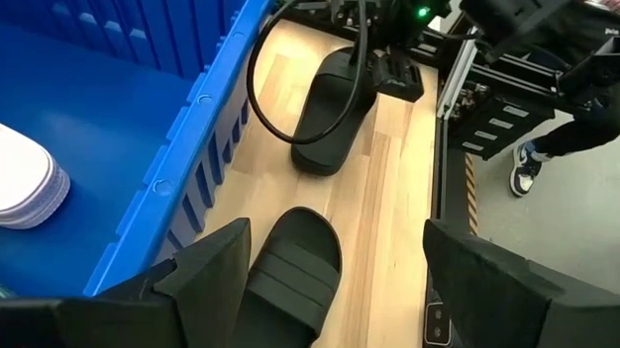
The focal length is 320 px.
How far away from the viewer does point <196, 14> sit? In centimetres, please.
It's 35.2 centimeters away.
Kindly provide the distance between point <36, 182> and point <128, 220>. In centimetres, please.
Estimated: 19.4 centimeters.
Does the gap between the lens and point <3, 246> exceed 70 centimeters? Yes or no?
No.
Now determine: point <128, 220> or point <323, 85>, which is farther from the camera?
Point <323, 85> is deeper.
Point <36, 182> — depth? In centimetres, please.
The depth is 29.1 centimeters.
